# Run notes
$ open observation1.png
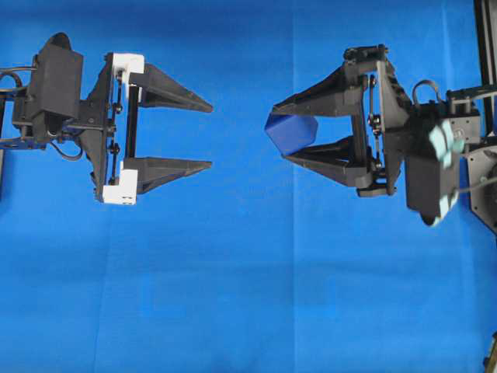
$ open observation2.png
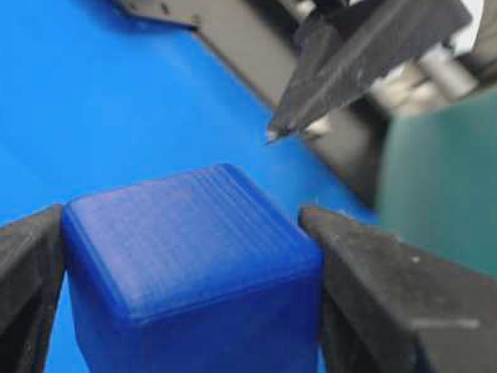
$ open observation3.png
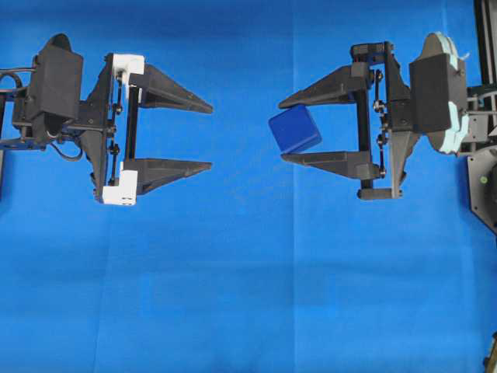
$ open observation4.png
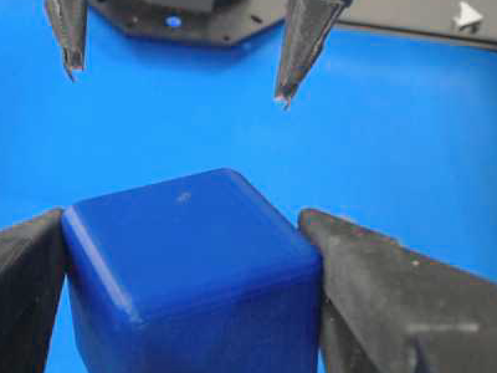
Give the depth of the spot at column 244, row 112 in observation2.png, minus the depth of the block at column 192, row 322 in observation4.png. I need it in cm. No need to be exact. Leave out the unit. 61
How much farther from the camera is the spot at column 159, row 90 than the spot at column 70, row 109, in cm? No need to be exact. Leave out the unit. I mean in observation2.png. 9
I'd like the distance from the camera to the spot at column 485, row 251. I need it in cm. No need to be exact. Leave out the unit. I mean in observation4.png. 47
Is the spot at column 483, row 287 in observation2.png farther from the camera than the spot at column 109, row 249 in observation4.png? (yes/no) no
